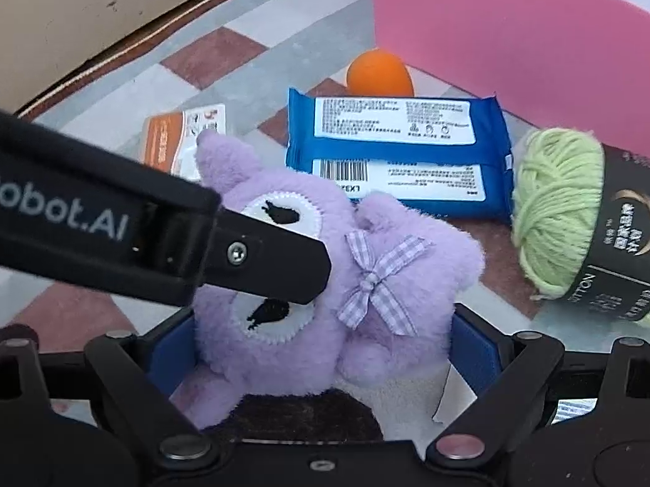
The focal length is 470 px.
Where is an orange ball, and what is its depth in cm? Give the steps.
Location: (378, 71)
Endpoints: (347, 73), (408, 73)
Apparent size = 408 - 347 = 61 px
Actual size ≈ 3.9 cm
Depth = focal length · actual size / apparent size = 470 · 3.9 / 61 = 30.0 cm
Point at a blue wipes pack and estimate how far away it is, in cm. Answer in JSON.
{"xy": [441, 155], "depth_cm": 25.2}
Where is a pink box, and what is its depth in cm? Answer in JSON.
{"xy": [548, 3], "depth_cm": 21.1}
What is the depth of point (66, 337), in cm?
23.0
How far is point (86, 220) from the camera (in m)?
0.07
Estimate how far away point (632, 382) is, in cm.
7.2
